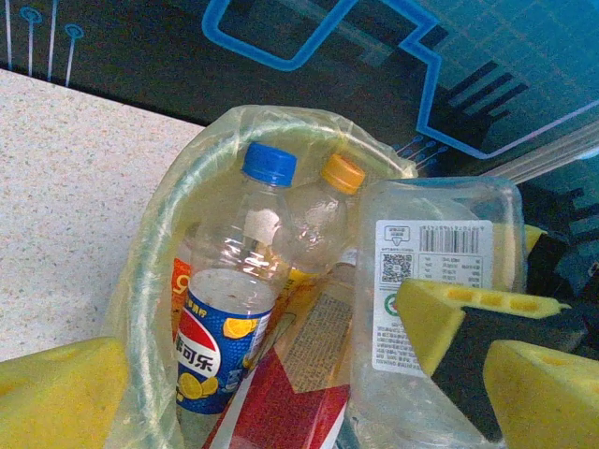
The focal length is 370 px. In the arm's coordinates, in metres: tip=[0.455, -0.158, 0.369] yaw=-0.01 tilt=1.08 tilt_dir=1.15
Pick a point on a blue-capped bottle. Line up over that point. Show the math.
Blue-capped bottle: pixel (234, 308)
Going straight down, the gripper lands at: (87, 392)
Gap right in the picture ≈ 0.038 m
Gap up in the picture ≈ 0.042 m
Picture right, in the arm's axes = (cos(yaw), sin(yaw)) = (cos(-0.01), sin(-0.01)) = (1.000, -0.010)
Picture up, in the arm's axes = (-sin(yaw), cos(yaw)) = (0.010, 1.000)
Move = gap right × picture right + gap up × picture up = 0.038 × (1.000, -0.010) + 0.042 × (0.010, 1.000) = (0.038, 0.042) m
New position = tip + move = (0.455, -0.158) + (0.038, 0.042) = (0.493, -0.116) m
Distance to move = √(0.038² + 0.042²) = 0.057 m
Lined up before the move (within 0.02 m)? 0.057 ≥ 0.02, so no
